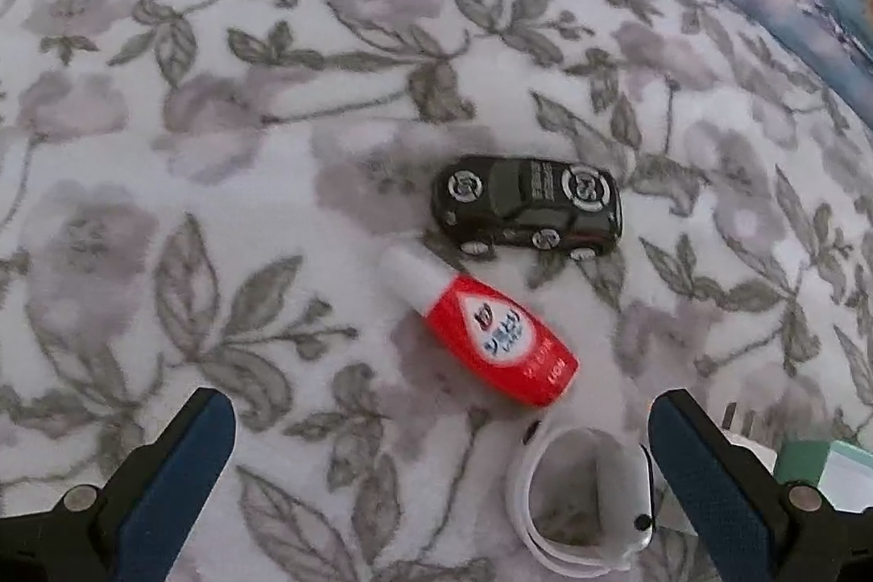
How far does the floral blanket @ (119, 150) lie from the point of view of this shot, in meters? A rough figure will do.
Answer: About 0.17 m.
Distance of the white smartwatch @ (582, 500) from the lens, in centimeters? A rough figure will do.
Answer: About 16 cm.
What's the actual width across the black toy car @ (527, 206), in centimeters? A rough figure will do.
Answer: About 3 cm.
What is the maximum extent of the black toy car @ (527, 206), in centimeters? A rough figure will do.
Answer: About 7 cm.
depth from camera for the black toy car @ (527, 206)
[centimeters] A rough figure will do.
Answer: About 17 cm.
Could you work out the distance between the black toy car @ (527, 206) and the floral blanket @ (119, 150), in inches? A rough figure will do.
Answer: About 6 in.
